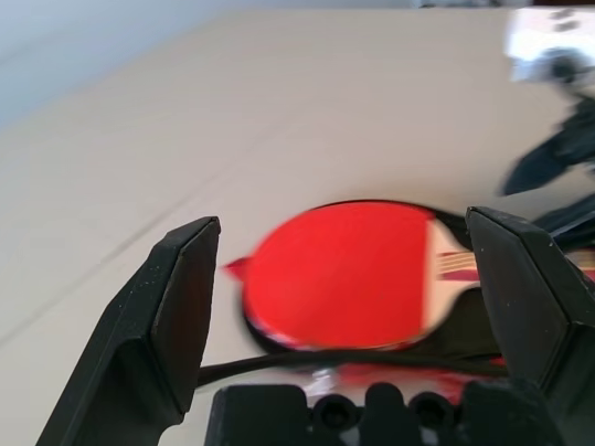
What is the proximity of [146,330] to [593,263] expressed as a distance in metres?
0.33

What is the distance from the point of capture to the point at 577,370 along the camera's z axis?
0.08 metres

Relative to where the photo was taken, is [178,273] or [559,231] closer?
[178,273]

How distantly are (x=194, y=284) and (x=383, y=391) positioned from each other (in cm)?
5.7

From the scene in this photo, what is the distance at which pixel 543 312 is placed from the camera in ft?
0.27

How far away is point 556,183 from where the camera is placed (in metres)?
0.38

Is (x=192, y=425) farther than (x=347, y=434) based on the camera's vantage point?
Yes

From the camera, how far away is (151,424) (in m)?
0.09

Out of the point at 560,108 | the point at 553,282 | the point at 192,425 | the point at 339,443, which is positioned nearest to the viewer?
the point at 339,443

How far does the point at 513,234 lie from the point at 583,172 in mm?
356

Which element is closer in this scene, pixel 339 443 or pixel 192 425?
pixel 339 443

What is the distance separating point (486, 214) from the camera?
11.3 cm

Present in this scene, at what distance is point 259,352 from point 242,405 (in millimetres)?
263

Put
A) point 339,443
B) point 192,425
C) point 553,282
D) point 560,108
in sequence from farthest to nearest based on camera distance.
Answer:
point 560,108 → point 192,425 → point 553,282 → point 339,443

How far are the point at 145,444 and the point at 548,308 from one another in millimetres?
81

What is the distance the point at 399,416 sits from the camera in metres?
0.06

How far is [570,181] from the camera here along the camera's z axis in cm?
37.8

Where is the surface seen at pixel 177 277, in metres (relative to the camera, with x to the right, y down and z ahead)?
(-0.026, 0.012, 0.095)

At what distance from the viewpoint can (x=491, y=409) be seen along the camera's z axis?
0.200ft

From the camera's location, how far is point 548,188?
37.9cm

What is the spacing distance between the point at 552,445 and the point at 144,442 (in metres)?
0.07

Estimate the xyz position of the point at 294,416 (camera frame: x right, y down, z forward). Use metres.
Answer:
(0.000, 0.028, 0.063)

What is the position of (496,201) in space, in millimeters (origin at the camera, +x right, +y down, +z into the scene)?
(177, -19, 381)
